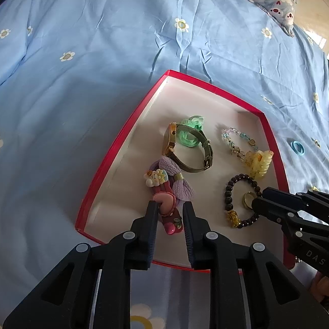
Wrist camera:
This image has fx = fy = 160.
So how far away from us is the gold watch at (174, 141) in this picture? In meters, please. The camera is 0.155 m from the gold watch at (174, 141).
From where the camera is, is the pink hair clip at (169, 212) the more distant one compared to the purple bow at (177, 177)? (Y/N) N
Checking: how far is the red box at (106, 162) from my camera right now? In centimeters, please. Roughly 11.9 cm from the viewpoint.
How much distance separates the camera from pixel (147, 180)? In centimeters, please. Roughly 13.4 cm from the viewpoint.
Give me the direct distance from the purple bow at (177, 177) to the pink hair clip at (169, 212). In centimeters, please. About 3.5 cm, straight-line.
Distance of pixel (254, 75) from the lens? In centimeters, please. About 37.0 cm from the camera.
